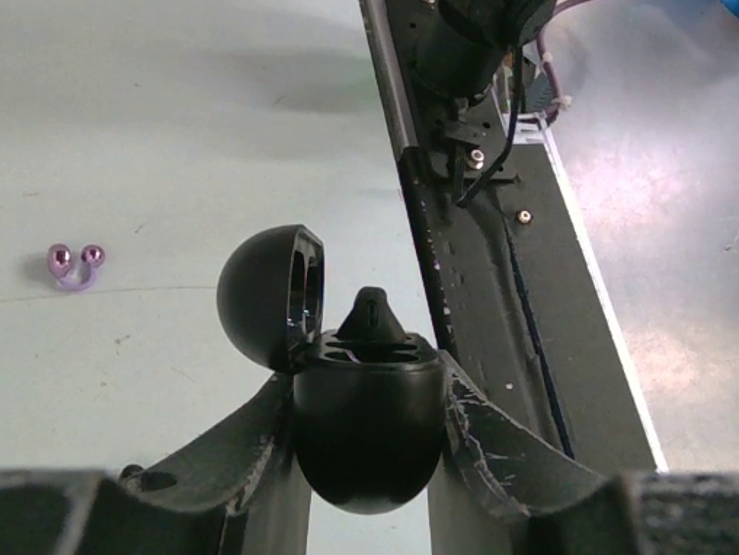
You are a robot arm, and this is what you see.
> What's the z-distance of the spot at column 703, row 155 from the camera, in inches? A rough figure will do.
roughly 21 in
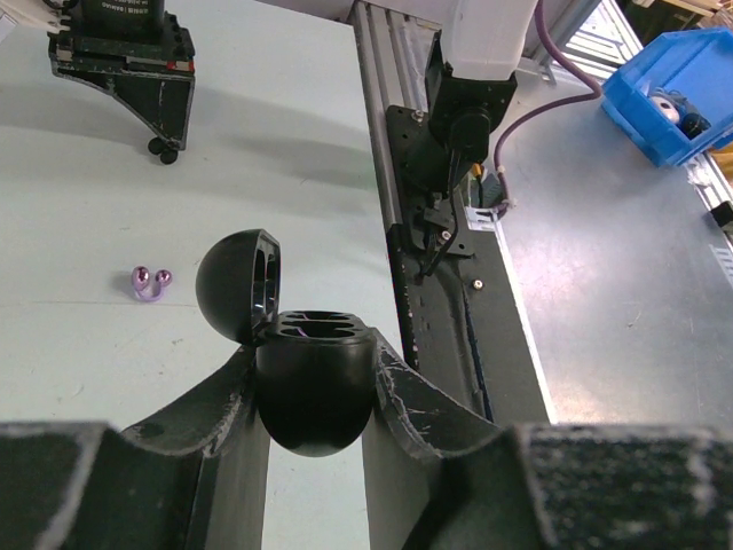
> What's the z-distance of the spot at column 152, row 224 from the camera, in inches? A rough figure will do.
roughly 15 in
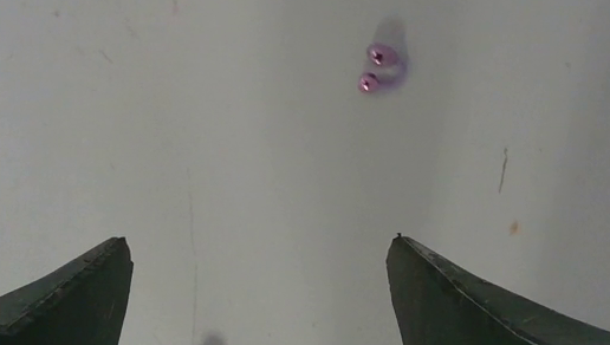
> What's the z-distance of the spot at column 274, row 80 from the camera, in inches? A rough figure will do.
roughly 13 in
